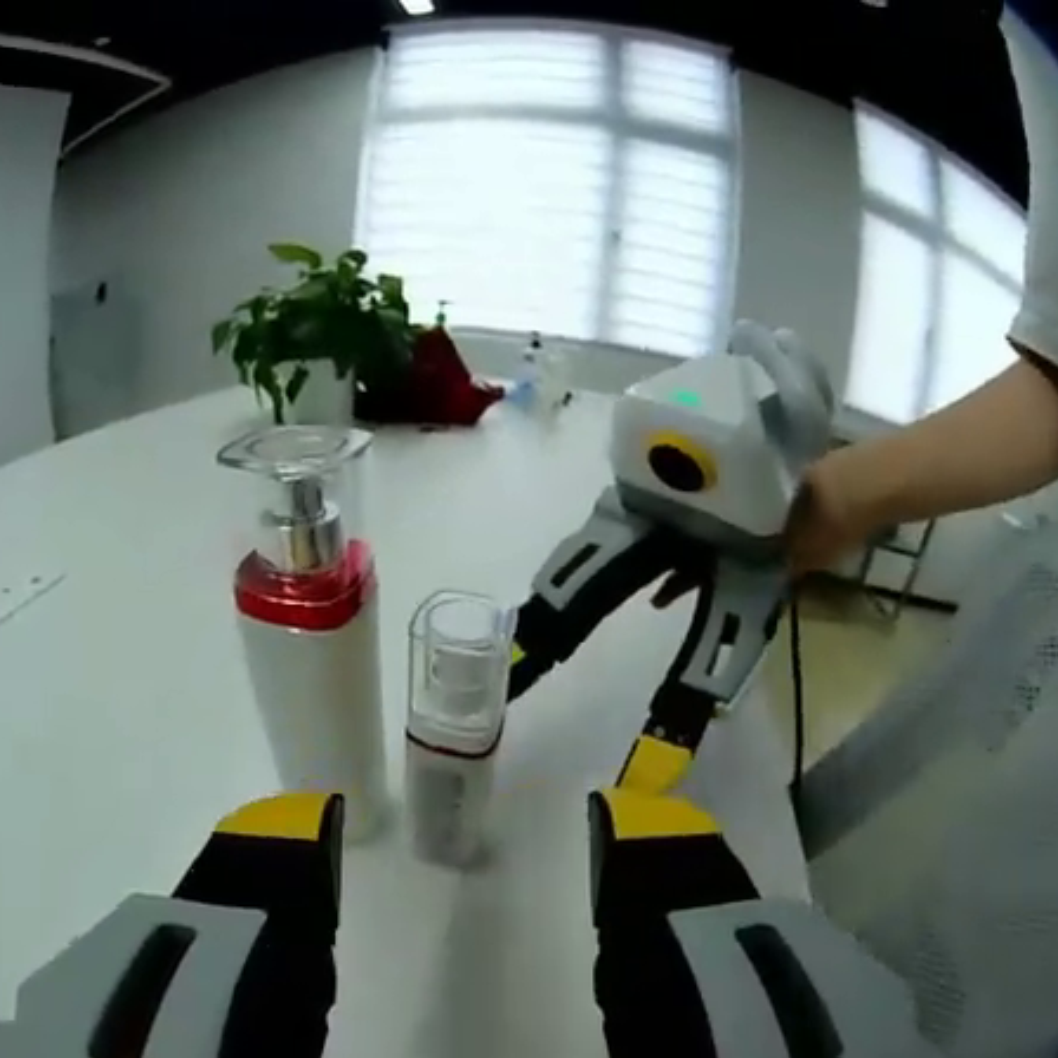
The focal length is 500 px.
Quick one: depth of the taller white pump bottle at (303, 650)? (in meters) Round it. 0.14
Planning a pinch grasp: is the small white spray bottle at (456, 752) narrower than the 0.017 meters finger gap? nope
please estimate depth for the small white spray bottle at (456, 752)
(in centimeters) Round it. 14
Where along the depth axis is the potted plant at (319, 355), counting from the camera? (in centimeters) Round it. 74
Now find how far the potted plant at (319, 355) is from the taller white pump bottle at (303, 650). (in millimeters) 734
